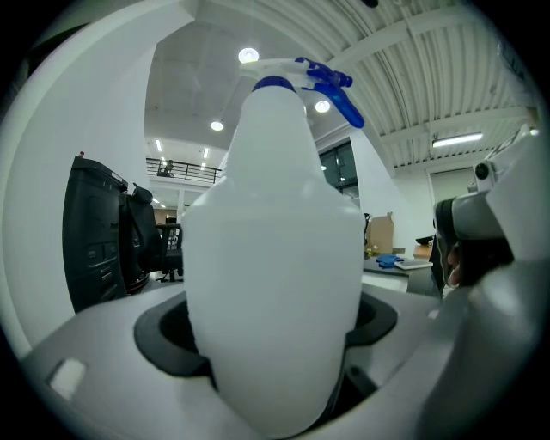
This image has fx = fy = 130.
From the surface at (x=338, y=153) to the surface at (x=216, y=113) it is 5.00 m.
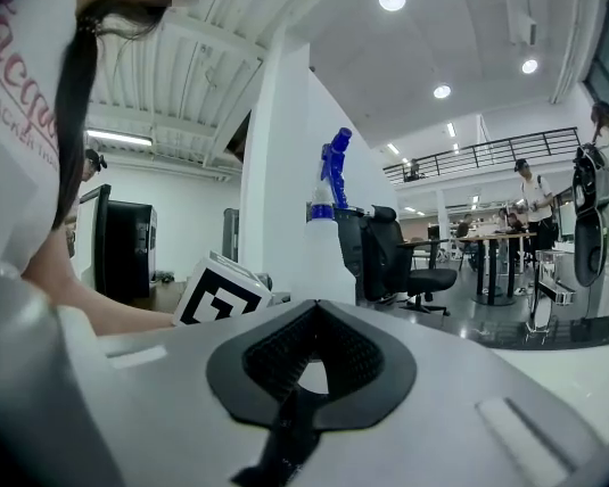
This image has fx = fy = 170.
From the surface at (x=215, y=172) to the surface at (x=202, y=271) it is 3.85 m.
